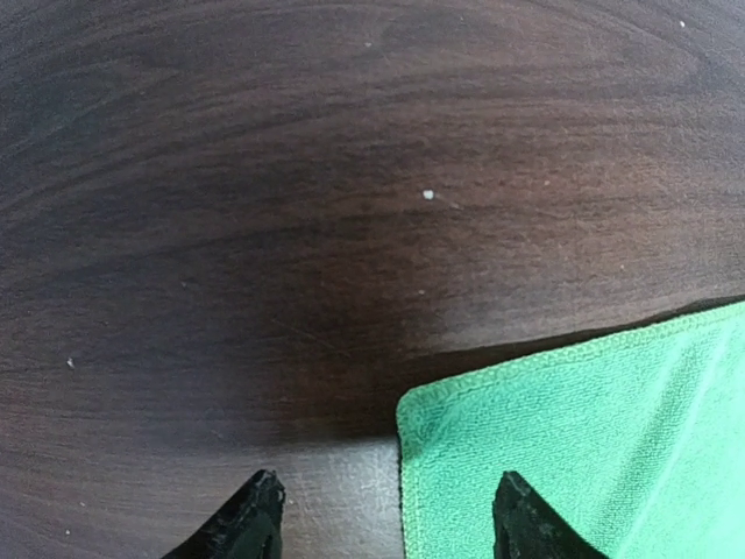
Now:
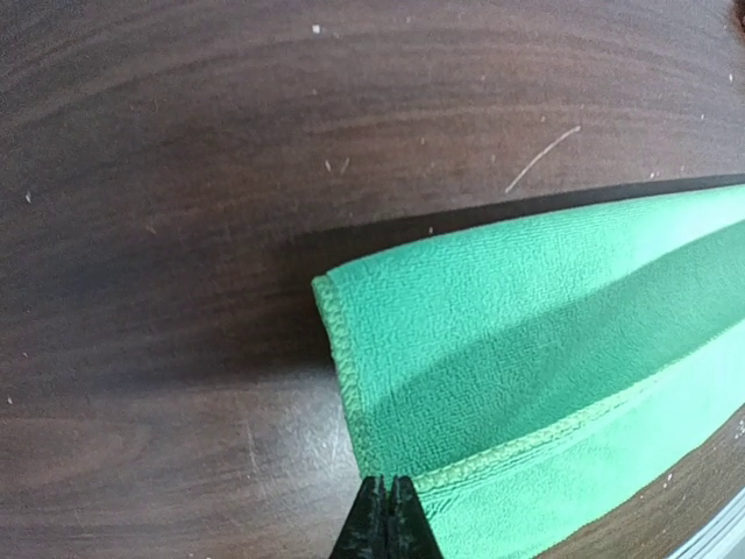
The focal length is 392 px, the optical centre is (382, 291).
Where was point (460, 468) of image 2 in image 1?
out of view
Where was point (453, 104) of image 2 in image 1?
[584, 305]
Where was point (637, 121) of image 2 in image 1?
out of view
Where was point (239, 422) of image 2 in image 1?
out of view
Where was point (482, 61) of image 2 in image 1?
[625, 241]
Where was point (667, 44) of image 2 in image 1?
out of view
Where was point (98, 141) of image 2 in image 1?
[145, 320]
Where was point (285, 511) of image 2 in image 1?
out of view
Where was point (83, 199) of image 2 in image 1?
[134, 384]
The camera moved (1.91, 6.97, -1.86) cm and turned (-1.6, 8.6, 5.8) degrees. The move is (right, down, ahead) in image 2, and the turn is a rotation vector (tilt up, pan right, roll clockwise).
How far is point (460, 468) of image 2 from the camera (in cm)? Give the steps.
Match in image 1: out of view, so can't triangulate
Estimated depth: about 10.6 cm
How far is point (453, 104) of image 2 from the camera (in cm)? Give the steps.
Match in image 1: (584, 305)
Lens distortion: too large to triangulate
Estimated depth: about 14.2 cm
